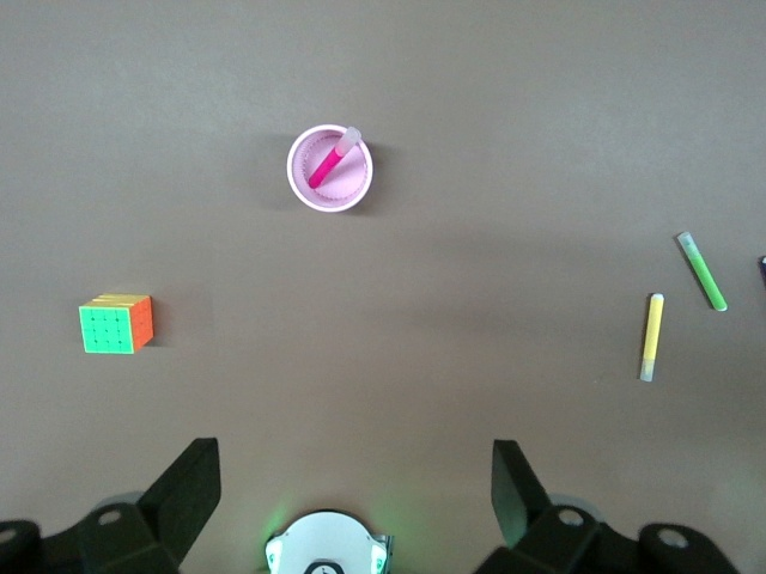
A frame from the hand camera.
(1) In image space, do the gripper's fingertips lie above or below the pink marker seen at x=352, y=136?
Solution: below
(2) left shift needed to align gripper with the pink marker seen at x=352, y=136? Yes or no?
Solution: yes
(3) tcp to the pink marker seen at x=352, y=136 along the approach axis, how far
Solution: 32.7 cm
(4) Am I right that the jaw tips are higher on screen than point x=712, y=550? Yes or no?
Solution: yes
